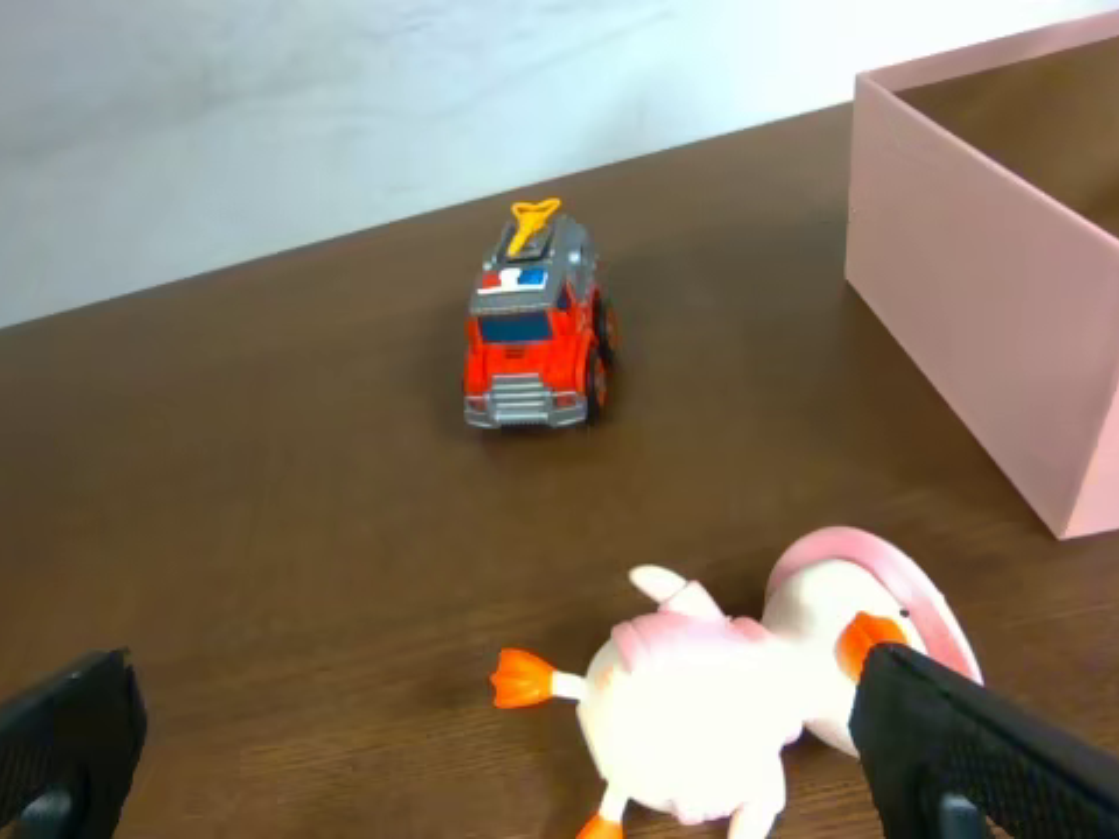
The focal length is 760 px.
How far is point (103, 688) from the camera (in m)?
0.087
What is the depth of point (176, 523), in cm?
37.0
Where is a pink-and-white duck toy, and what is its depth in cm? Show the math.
Pixel: (705, 686)
Edge pixels: (597, 767), (915, 565)
Apparent span = sqrt((915 - 597)^2 + (767 - 565)^2) = 377 px
Physical span ≈ 10.2 cm
Depth = focal length * physical span / apparent span = 760 * 10.2 / 377 = 20.6 cm
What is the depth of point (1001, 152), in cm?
34.9
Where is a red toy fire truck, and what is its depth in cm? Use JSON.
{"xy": [539, 357], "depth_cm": 32.6}
